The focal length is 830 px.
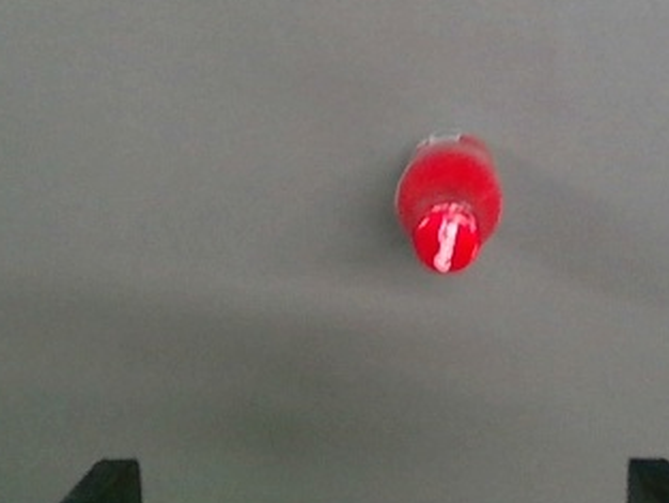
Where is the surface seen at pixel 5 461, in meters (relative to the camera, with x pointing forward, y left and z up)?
(0.587, 0.218, -0.139)

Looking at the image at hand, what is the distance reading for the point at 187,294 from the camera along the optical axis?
54.3 centimetres

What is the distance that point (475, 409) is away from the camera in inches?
21.23

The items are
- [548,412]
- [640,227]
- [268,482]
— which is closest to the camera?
[640,227]

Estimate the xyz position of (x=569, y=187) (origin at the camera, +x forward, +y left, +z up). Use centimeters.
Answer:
(49.6, -14.5, 4.0)

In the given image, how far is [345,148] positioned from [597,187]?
158 mm

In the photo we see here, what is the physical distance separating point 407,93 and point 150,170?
167 millimetres

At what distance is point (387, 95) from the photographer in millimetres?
496

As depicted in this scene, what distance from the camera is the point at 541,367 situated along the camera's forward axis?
527mm

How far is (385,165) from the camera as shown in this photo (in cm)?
50.7

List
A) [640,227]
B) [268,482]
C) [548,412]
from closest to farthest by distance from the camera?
[640,227] < [548,412] < [268,482]

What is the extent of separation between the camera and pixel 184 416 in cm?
56.4

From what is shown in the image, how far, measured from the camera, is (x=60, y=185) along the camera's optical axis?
0.535 meters

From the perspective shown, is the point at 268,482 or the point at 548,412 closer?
the point at 548,412

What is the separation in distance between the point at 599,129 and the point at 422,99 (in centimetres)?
11.0

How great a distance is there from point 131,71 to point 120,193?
0.076 metres

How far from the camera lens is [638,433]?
0.531 meters

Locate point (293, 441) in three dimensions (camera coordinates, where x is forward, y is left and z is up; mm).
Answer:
(559, 25, -125)

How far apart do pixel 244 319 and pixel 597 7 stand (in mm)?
293

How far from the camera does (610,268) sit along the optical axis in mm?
506

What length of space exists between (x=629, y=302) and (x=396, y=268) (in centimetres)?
15.0

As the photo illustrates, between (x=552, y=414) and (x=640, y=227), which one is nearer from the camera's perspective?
(x=640, y=227)

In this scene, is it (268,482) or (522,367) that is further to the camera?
(268,482)
